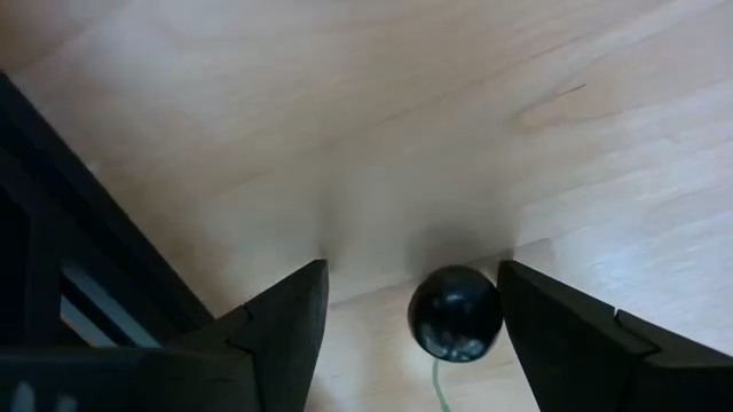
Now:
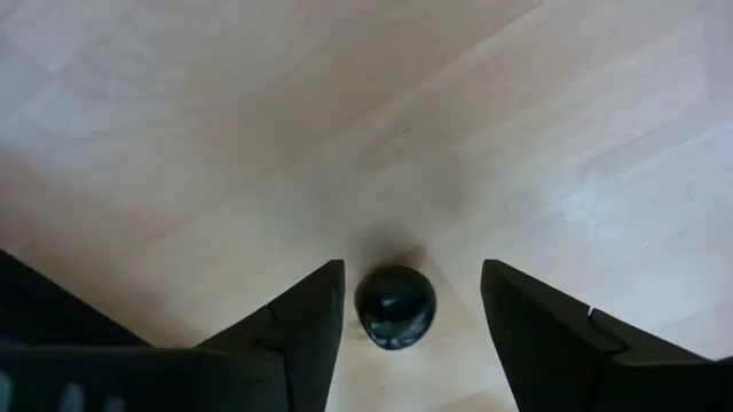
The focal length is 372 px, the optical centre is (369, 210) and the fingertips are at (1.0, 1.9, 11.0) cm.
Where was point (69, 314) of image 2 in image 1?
[130, 248]
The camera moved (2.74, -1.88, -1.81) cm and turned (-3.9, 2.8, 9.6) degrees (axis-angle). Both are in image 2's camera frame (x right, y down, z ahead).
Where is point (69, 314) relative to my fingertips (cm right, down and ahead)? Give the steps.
Same point in image 1: (130, 248)
Lens distortion: small
With the camera's turn undone = (130, 248) rotated by (3.9, -2.8, -9.6) degrees = (114, 265)
Disparity in y = 265 - 314 = -49 px
Pixels from centre = 265 - 210 = 55 px
Depth = (focal length * move down - pixels from centre * move ahead) / disparity = (372 * (-1.88) - 55 * (-1.81)) / (-49) = (-699.36 - (-99.55)) / (-49) = -599.81 / (-49) = 12.2 cm
Right of the camera ≈ -10.0 cm
Down from the camera ≈ 3.5 cm
From the fingertips = (right, down, depth) - fingertips = (-10.0, 3.5, 12.2) - (1.0, 1.9, 11.0) = (-11.0, 1.6, 1.2) cm
Would closing now pinch that exact spot? no
